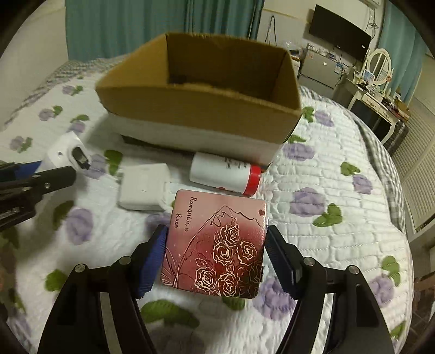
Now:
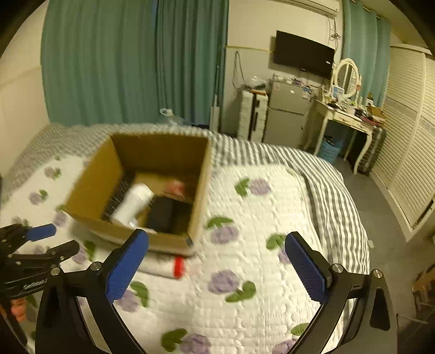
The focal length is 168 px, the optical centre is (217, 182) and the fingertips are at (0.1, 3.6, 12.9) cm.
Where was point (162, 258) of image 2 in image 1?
[233, 162]
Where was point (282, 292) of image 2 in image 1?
[365, 221]
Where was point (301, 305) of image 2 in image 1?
[384, 235]
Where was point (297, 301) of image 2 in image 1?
[380, 231]
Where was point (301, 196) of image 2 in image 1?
[359, 138]
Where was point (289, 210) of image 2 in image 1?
[352, 146]
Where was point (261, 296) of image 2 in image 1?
[349, 222]
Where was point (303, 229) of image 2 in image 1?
[365, 167]
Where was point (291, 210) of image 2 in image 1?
[353, 147]
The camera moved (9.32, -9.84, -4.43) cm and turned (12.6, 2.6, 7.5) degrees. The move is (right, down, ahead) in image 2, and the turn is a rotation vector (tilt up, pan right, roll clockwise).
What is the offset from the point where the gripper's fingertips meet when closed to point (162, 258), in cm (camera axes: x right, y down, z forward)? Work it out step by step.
Match in image 1: (233, 162)
Lens distortion: too large to triangulate
Estimated depth ≈ 22.8 cm
Right of the camera ≈ -8.3 cm
Down from the camera ≈ 11.5 cm
Offset = (right, down, depth) - fingertips = (-8.3, 11.5, 22.8) - (0.1, 3.6, 12.9) = (-8.4, 7.9, 9.9) cm
Between the fingers? no
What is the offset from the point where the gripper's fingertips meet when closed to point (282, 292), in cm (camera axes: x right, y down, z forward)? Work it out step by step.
Match in image 1: (365, 221)
Lens distortion: too large to triangulate
Estimated depth ≈ 18.5 cm
Right of the camera ≈ 9.1 cm
Down from the camera ≈ 15.3 cm
Offset = (right, down, depth) - fingertips = (9.1, 15.3, 18.5) - (0.1, 3.6, 12.9) = (9.0, 11.7, 5.6) cm
Between the fingers? no
